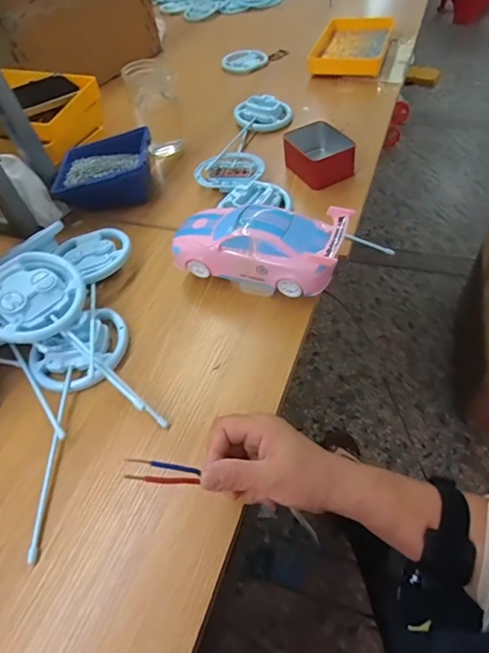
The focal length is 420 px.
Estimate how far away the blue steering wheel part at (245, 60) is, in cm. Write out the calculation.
Edges: (221, 62), (269, 62)
Actual span ≈ 10.5 cm
Apparent span = 269 - 221 = 48 px
Distance = focal length · actual span / apparent span = 420 · 10.5 / 48 = 91.9 cm
